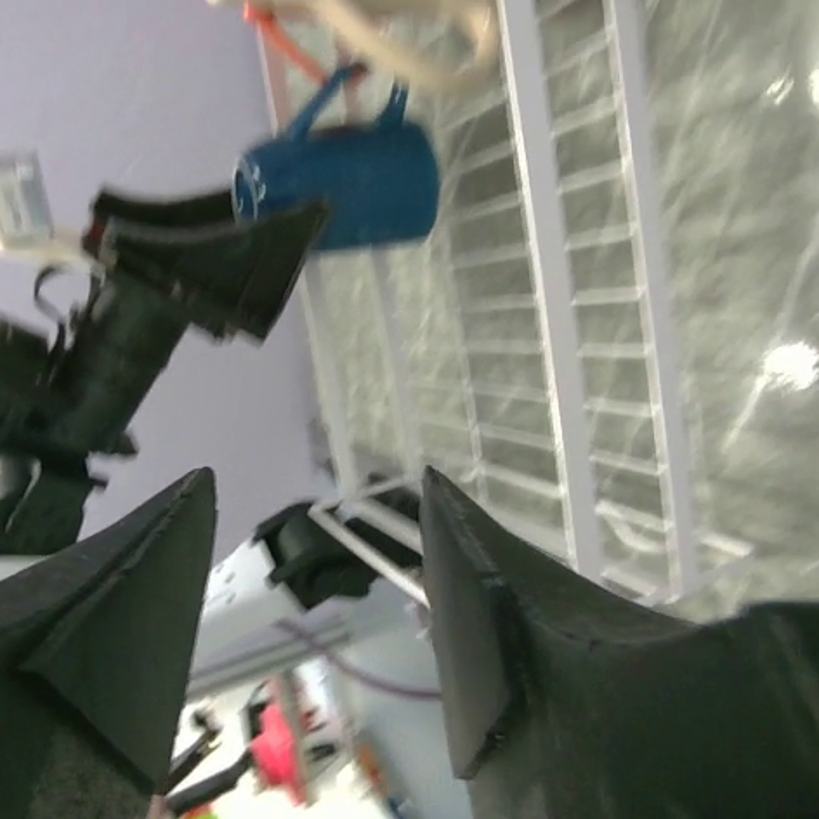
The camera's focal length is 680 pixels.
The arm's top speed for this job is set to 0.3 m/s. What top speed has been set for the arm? The arm's top speed is set to 0.3 m/s.
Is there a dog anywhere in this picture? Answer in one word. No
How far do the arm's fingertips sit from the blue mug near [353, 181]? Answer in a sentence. Measured from the fingertips, the blue mug near [353, 181] is 28.8 cm away.
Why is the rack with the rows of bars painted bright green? The rack isn't green; it is white.
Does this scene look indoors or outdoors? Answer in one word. Indoors
